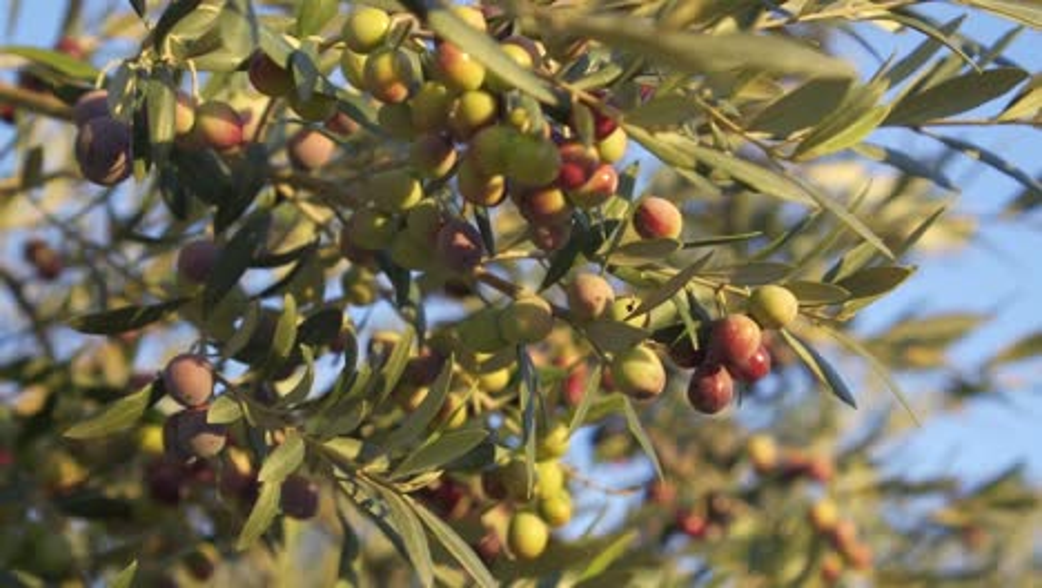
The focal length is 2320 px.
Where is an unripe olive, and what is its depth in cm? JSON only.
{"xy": [103, 150], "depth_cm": 63.0}
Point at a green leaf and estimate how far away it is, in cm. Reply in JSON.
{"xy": [706, 47], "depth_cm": 47.0}
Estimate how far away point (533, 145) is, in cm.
55.0
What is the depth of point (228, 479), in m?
0.707
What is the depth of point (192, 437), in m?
0.653
